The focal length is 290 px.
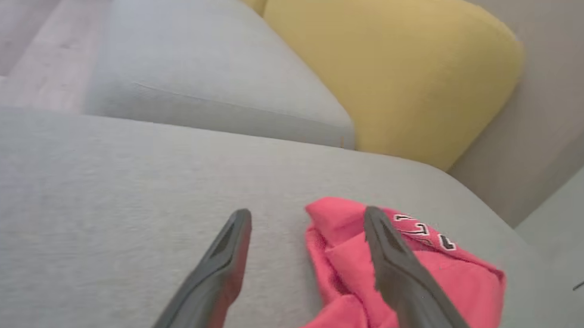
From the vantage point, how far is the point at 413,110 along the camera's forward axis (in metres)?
0.693

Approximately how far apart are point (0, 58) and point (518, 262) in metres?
1.517

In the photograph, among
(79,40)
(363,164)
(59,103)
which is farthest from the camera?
(79,40)

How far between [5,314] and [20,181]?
106 mm

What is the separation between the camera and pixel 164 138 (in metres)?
0.325

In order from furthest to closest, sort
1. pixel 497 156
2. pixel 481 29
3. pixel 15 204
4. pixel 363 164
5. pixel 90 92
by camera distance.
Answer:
pixel 497 156, pixel 481 29, pixel 90 92, pixel 363 164, pixel 15 204

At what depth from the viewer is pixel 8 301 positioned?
0.490ft

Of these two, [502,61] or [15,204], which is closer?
[15,204]

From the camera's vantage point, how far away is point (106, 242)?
0.649 feet

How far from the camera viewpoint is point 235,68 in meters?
0.650

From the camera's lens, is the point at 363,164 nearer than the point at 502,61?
Yes

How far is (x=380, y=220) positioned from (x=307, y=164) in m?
0.301

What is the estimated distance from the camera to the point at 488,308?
0.161 m

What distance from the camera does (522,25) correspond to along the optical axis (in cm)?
77.0

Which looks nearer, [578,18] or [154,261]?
[154,261]

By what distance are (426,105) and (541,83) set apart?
327 mm

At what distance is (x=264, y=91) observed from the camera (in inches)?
25.19

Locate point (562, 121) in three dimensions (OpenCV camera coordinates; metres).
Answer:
(0.652, -0.106, 0.663)

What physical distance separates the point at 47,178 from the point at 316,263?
0.707 ft

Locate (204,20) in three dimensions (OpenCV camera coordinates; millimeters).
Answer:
(-242, -396, 851)

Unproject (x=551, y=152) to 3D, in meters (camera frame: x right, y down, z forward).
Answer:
(0.636, -0.032, 0.674)

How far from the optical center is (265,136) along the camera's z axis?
24.52 inches
